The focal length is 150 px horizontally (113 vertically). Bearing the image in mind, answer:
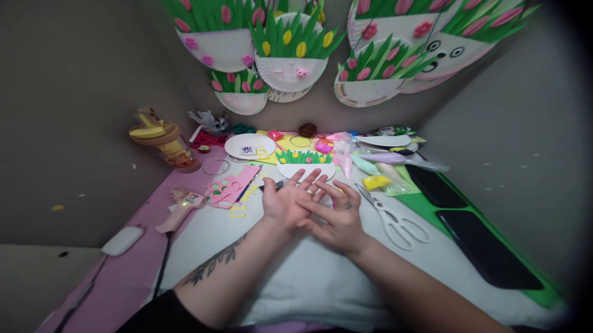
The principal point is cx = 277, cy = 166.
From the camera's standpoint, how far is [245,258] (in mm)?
210

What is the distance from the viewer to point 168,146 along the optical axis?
0.334m

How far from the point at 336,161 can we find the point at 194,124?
529 millimetres

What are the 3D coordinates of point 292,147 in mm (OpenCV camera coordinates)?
(51, -88, 502)

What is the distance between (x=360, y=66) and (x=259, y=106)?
28.2 centimetres

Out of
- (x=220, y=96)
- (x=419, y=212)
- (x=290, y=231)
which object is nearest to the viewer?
(x=290, y=231)

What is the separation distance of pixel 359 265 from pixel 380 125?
1.825ft

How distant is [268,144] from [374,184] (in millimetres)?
352

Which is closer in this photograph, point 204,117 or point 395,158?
point 395,158

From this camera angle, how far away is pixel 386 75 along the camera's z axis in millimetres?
347

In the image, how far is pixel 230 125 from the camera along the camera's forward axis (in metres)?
0.558

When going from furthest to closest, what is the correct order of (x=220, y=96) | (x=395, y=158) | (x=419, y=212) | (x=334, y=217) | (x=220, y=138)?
(x=220, y=138) → (x=220, y=96) → (x=395, y=158) → (x=419, y=212) → (x=334, y=217)

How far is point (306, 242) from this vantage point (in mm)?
284

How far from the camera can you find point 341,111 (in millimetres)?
506

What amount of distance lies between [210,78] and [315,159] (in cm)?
44.4

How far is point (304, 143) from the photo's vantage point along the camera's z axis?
52.1cm

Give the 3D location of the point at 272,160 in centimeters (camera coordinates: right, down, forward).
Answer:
(-1.6, -2.7, 45.2)

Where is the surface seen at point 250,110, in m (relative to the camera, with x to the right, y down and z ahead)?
(-0.090, -0.250, 0.484)

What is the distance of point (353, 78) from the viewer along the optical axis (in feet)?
1.187

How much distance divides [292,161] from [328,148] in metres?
0.130

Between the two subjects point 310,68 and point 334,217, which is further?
point 310,68

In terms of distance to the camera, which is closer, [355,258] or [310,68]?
[355,258]

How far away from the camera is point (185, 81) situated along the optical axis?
1.576ft
